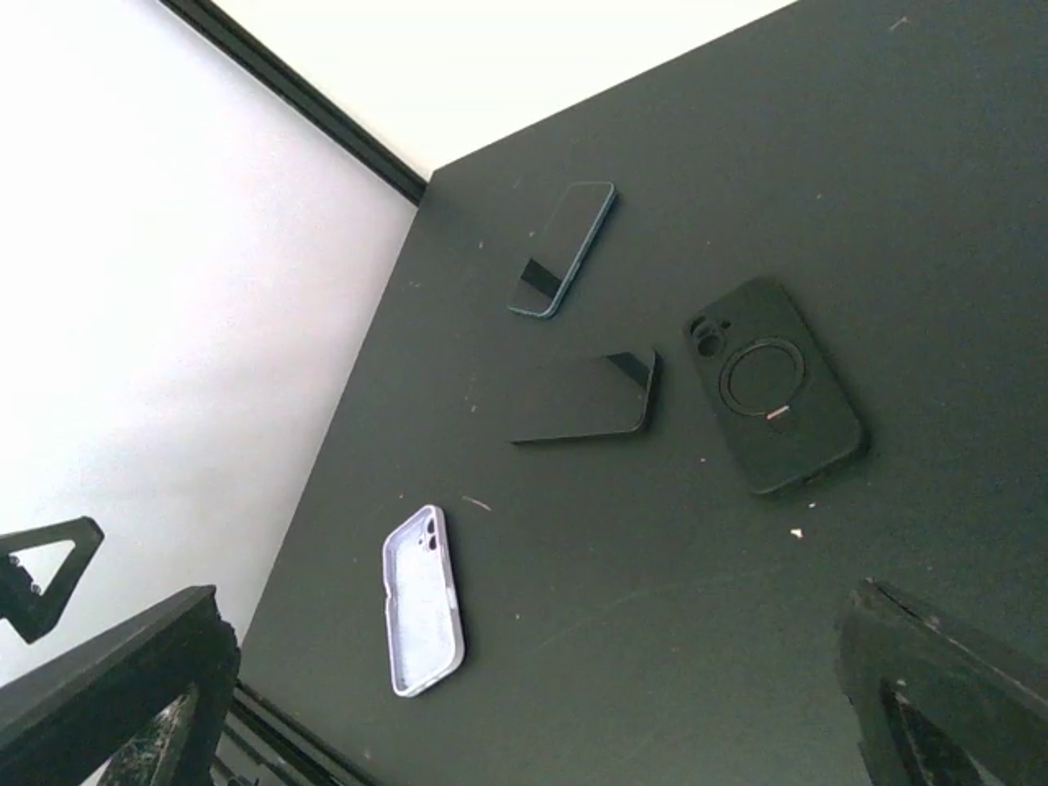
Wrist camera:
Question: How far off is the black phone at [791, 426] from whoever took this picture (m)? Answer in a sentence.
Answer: The black phone at [791, 426] is at a depth of 0.379 metres.

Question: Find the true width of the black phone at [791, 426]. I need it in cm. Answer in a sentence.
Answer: The black phone at [791, 426] is approximately 7.2 centimetres in width.

